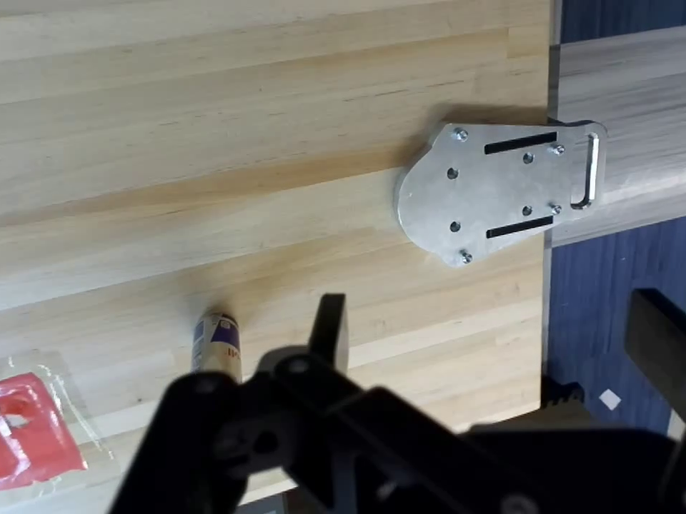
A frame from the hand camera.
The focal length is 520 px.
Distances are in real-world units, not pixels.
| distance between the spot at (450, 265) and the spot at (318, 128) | 239 millimeters |
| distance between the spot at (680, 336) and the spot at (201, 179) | 493 millimeters |
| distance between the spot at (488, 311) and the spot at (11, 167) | 565 millimeters |
